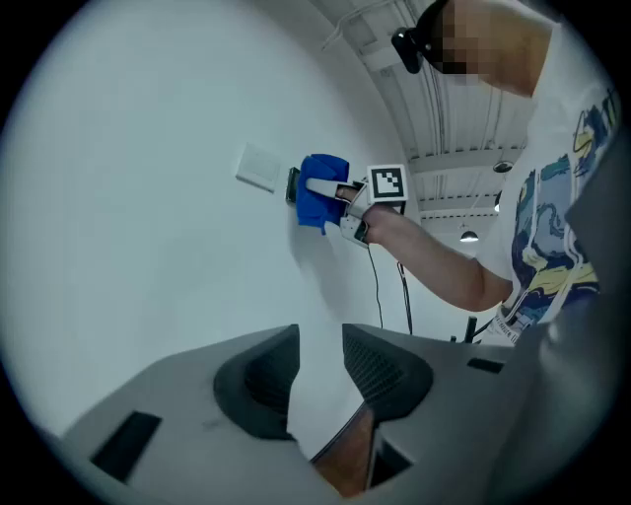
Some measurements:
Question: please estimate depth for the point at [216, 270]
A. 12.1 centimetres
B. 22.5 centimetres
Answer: B

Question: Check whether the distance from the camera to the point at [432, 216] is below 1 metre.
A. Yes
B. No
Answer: B

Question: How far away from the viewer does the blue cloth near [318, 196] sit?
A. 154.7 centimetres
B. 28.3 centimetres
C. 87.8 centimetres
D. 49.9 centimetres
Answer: B

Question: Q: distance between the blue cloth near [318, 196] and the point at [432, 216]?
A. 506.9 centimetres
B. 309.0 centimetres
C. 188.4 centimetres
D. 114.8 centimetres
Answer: B

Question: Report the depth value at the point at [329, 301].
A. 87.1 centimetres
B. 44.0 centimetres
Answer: B

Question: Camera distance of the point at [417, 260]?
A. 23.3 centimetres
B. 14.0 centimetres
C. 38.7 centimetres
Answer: A

